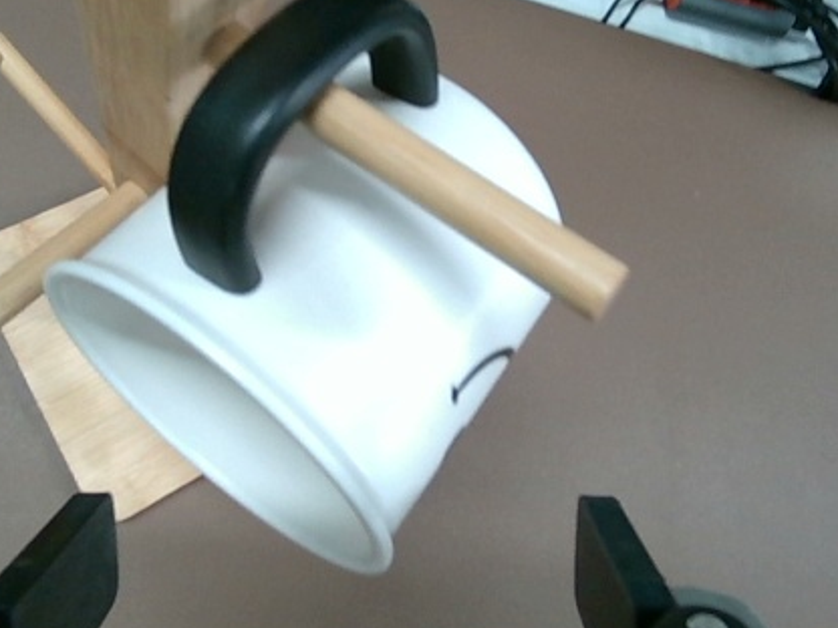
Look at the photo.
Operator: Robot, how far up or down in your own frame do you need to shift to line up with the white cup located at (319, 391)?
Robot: 39 mm up.
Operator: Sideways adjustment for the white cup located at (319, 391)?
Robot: 3 mm left.
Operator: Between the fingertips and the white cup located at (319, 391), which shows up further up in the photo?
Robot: The white cup located at (319, 391).
